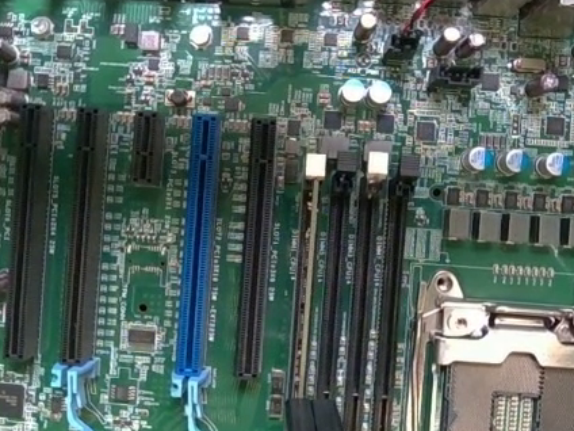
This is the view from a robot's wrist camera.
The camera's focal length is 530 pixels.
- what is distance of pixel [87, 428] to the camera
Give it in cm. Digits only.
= 17.8
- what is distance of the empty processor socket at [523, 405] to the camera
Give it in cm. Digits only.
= 19.1
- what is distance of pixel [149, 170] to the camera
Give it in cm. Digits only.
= 18.3
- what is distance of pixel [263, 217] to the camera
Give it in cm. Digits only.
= 18.9
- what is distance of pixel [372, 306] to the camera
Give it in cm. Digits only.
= 19.1
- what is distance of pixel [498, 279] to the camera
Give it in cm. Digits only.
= 19.3
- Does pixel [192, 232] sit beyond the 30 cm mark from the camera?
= no
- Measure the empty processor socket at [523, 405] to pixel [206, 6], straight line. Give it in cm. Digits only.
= 18.4
